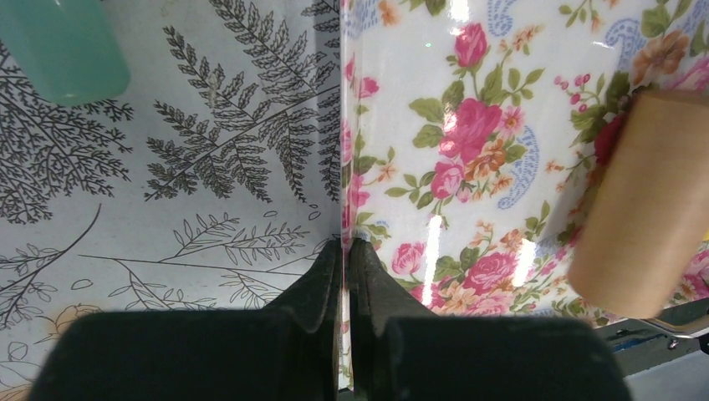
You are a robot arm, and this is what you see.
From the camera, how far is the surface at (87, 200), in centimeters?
11.3
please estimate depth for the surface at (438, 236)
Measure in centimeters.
16.6
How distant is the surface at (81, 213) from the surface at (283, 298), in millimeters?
80
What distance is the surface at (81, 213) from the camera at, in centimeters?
11.5
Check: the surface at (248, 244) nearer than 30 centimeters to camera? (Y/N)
Y
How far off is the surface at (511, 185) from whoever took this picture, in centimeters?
16.2
